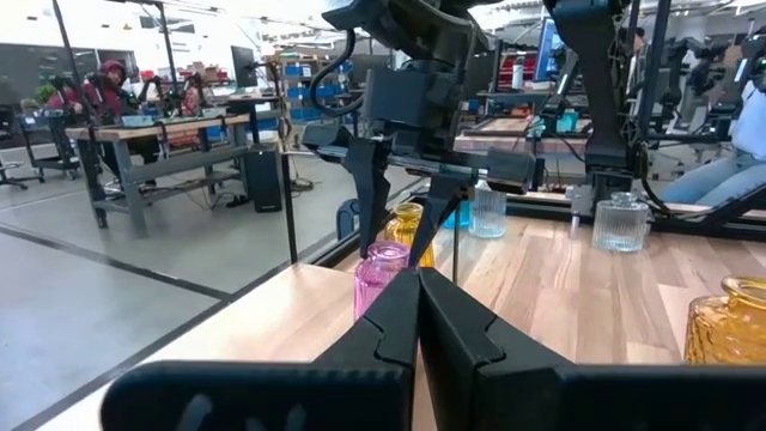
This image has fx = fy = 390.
When the amber vase @ 727,317 and the ribbed pink vase @ 378,268 are compared, the object farther from the robot's fingertips is the amber vase.
Moving the amber vase @ 727,317 over to the yellow vase @ 402,226 requires a horizontal shift in the frame to the left.
the depth move for the yellow vase @ 402,226 to reach the amber vase @ 727,317, relative to the camera, is closer
Vertical direction of the yellow vase @ 402,226 from the amber vase @ 727,317 in the frame: up
